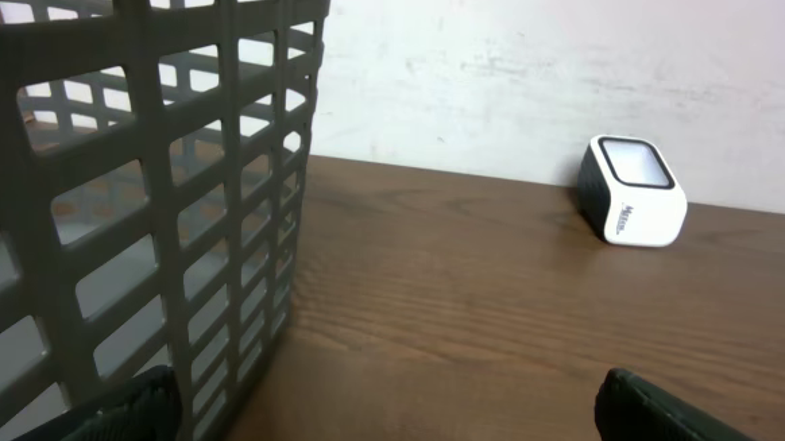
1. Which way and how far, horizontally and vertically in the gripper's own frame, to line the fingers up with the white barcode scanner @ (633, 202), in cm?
It's 25.9 centimeters right and 9.6 centimeters down in the gripper's frame.
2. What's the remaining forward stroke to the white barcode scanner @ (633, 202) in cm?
35.3 centimeters along the approach axis.
